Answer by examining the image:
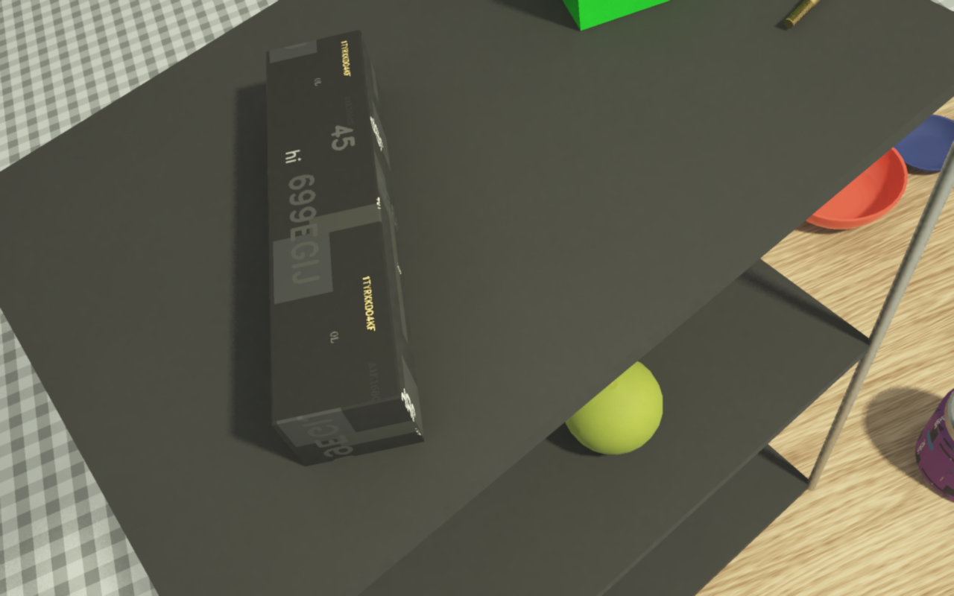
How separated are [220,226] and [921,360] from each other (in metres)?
0.728

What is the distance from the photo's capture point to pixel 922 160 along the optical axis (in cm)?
97.1

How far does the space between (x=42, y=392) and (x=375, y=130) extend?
169.1cm

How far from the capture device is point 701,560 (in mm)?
766

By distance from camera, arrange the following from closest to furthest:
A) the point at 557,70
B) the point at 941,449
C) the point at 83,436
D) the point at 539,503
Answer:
1. the point at 83,436
2. the point at 557,70
3. the point at 539,503
4. the point at 941,449

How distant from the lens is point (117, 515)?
0.308 metres

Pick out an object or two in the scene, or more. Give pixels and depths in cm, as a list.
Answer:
- bolt (799, 13): 38.3 cm

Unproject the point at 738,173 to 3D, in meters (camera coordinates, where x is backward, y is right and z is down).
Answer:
(-0.347, 0.105, -0.050)

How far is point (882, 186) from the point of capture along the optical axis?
3.104 ft

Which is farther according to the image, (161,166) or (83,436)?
(161,166)

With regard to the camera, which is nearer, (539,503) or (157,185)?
(157,185)

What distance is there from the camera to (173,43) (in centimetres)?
235.9

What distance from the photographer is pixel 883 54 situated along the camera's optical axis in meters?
0.370

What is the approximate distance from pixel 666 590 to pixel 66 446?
53.67 inches

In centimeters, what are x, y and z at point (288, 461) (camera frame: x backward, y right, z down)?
(-30.9, -6.8, 5.9)

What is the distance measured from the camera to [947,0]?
1980mm

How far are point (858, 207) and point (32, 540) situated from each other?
1.515 m

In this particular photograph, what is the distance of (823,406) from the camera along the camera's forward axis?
0.837m
